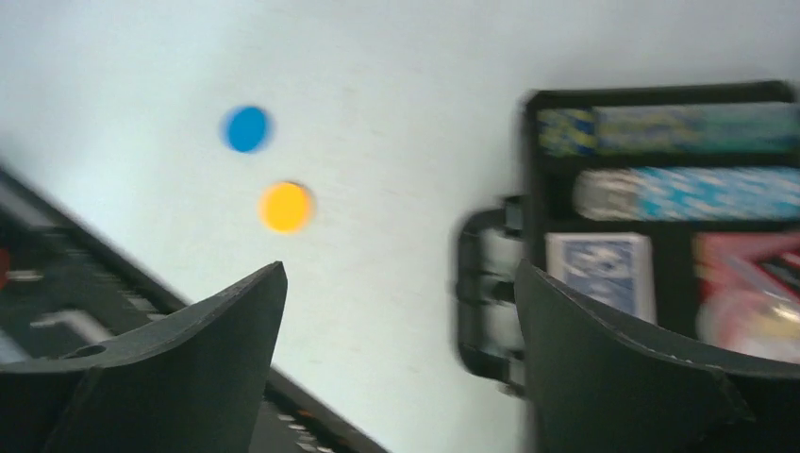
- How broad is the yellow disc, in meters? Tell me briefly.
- Around 0.055 meters, I'd say.
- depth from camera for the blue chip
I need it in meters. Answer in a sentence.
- The depth is 0.424 meters.
